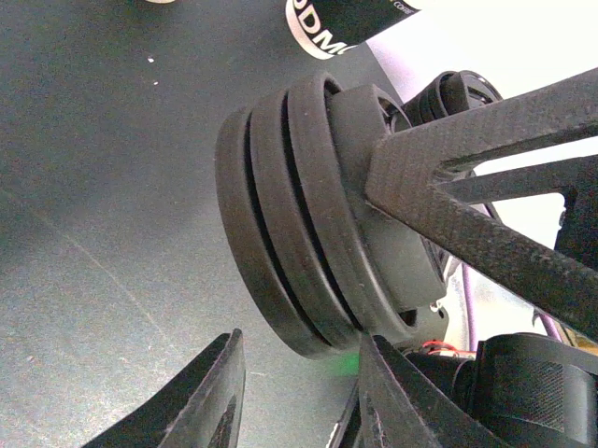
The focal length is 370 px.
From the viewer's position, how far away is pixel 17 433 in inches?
6.08

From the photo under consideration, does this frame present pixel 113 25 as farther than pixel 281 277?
Yes

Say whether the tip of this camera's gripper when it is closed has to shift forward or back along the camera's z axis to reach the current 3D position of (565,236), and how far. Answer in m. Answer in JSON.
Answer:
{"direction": "forward", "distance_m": 0.036}

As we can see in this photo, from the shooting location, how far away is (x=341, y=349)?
10.4 centimetres

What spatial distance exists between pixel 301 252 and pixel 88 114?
16.5 centimetres

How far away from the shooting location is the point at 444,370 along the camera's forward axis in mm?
267

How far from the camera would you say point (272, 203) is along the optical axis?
9.0 centimetres

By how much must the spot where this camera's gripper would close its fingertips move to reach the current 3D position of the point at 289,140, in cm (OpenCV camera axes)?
(-0.3, -5.5, 0.0)

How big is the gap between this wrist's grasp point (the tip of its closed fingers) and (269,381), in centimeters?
16.0

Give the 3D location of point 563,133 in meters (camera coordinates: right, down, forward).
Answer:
(0.048, -0.017, 0.066)

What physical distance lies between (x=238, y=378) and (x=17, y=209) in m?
0.143

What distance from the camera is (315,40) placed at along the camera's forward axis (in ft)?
0.973

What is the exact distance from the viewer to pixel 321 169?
0.085 meters

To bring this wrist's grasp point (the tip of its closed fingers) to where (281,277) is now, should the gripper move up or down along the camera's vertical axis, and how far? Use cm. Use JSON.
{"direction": "up", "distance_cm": 2.0}

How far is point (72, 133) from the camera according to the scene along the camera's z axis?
184 millimetres

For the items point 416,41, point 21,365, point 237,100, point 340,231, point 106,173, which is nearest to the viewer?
point 340,231

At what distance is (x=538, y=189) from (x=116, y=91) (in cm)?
21.0

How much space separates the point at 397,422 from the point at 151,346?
167mm

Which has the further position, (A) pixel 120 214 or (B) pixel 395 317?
(A) pixel 120 214

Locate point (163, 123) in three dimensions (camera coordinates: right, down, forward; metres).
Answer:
(-0.081, -0.061, 0.217)

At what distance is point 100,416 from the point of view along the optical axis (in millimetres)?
174

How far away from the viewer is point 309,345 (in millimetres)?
104

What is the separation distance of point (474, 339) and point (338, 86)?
37.6cm

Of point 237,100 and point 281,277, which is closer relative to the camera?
point 281,277

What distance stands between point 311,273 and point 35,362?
149 millimetres

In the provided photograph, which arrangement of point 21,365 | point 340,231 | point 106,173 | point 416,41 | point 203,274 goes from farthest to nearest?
point 416,41, point 203,274, point 106,173, point 21,365, point 340,231

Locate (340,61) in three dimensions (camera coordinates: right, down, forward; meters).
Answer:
(0.038, -0.154, 0.341)
